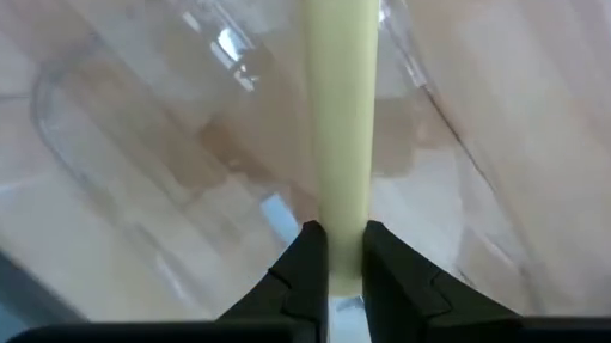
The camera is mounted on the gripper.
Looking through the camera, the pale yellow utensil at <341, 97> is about 3.7 inches away.
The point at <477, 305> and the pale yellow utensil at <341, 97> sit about 2.1 inches from each other.
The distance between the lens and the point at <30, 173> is 6.2 inches.
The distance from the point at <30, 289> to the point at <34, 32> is 4.3 inches.
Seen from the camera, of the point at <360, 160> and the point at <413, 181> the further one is the point at <413, 181>.
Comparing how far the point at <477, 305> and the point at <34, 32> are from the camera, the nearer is the point at <477, 305>.
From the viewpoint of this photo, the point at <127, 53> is 5.9 inches away.
